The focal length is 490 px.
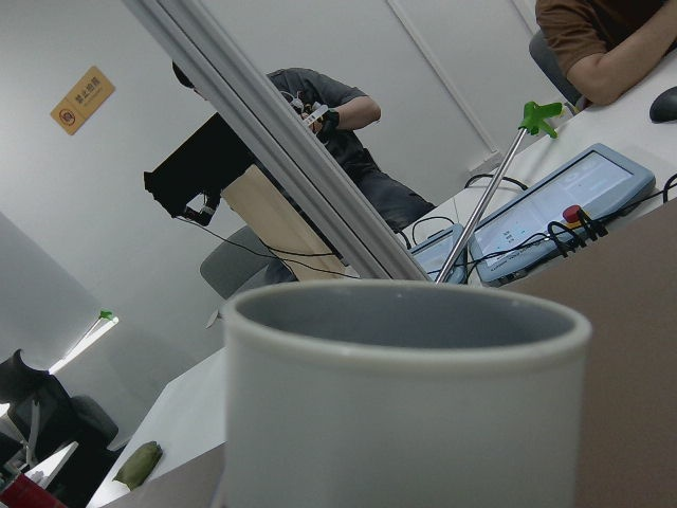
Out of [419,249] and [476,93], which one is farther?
[476,93]

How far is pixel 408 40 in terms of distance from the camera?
2233mm

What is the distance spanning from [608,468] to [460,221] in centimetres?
81.9

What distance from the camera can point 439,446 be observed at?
0.096m

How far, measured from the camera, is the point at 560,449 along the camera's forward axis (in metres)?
0.110

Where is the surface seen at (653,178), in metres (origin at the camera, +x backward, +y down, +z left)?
(-0.720, -0.109, -0.462)

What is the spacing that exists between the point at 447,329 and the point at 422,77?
7.583 feet

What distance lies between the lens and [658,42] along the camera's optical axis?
101.7 centimetres

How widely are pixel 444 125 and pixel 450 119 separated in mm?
38

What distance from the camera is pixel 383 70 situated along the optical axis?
7.534 ft

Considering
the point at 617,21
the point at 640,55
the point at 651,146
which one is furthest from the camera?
the point at 617,21

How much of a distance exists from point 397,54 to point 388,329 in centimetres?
230.0

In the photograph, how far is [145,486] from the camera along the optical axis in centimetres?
89.4

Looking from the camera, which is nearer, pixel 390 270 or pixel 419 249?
pixel 390 270

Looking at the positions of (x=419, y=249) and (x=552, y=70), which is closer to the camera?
(x=419, y=249)

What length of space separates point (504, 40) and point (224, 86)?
2038 mm

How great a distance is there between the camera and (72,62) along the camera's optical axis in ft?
8.023

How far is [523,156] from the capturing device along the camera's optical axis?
1.168 metres

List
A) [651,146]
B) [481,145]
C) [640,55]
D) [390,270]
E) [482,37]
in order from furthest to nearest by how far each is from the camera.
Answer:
1. [481,145]
2. [482,37]
3. [640,55]
4. [651,146]
5. [390,270]

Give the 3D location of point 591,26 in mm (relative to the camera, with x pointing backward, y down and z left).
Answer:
(-1118, -517, -577)

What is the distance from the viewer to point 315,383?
0.322ft

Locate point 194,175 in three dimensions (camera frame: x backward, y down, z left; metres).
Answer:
(-1.262, -0.199, 0.376)

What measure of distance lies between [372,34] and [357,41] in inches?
3.09
